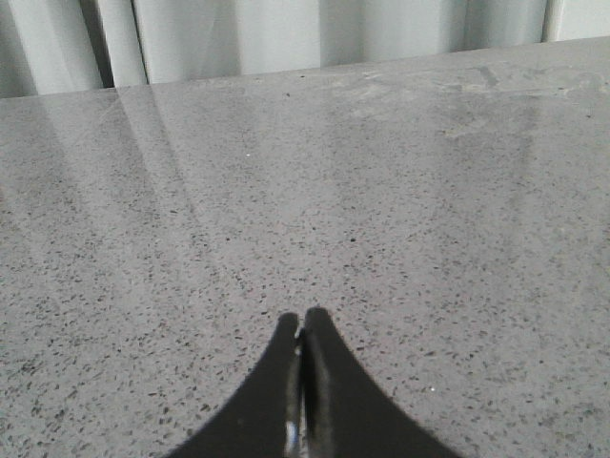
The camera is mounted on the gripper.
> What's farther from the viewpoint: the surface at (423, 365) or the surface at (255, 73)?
The surface at (255, 73)
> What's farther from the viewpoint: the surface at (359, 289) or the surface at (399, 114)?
The surface at (399, 114)
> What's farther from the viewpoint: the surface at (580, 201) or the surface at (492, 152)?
The surface at (492, 152)
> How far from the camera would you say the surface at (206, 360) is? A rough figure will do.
Roughly 20 centimeters
